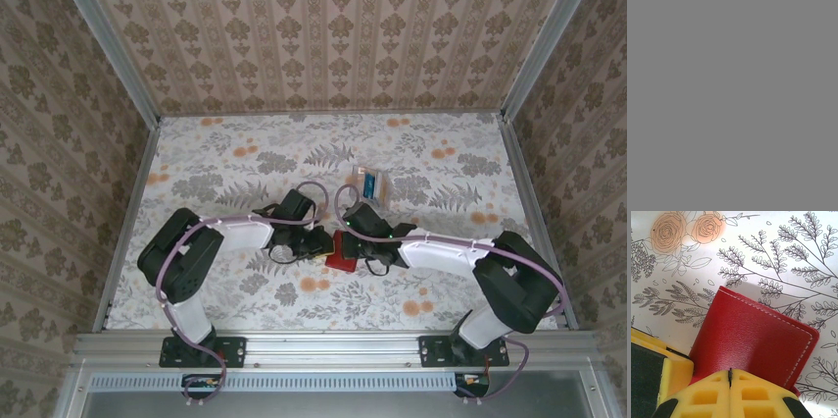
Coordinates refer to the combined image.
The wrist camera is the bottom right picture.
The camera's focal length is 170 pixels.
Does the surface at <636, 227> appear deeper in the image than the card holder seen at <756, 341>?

Yes

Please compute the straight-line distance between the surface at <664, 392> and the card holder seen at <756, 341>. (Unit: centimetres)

The distance is about 6.0 centimetres.

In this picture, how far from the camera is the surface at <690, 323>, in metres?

About 0.145 metres from the camera.

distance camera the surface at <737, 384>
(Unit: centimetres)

It's roughly 7.2 centimetres from the lens.

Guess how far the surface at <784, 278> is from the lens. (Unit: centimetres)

Looks like 12.5 centimetres.

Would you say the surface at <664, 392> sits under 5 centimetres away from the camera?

No

